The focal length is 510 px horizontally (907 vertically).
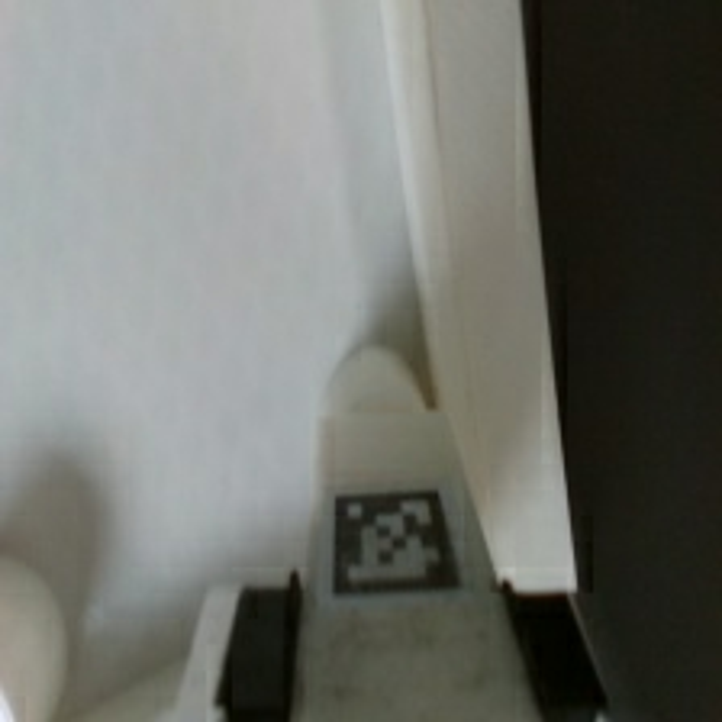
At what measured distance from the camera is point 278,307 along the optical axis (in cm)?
14.3

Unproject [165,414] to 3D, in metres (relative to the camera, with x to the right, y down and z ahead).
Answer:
(-0.057, 0.009, 0.145)

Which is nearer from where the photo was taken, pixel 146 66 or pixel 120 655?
pixel 146 66

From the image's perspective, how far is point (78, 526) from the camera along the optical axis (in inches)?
5.81

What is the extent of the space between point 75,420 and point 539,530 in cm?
12.8

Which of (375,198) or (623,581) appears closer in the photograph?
(375,198)

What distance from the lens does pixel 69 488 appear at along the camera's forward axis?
0.146m

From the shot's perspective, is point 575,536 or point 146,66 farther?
point 575,536

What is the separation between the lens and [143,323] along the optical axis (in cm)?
14.0

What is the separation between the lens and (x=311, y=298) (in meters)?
0.143

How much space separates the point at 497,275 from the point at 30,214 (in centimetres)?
12.0

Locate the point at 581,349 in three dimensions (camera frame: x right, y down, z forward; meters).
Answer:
(0.065, -0.001, 0.155)

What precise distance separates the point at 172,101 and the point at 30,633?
9.2 cm

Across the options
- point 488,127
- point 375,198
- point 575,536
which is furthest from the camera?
point 575,536

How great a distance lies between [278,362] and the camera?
0.145 m

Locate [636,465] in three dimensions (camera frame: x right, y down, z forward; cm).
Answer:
(8.6, 2.0, 16.3)

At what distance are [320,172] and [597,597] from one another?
11.9cm

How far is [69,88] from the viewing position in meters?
0.129

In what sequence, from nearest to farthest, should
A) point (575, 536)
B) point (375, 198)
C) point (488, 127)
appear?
point (488, 127) < point (375, 198) < point (575, 536)

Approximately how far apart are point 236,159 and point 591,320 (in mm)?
106

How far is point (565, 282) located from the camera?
15.1cm

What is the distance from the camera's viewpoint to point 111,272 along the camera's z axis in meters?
0.137

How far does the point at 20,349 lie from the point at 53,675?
2.09 inches
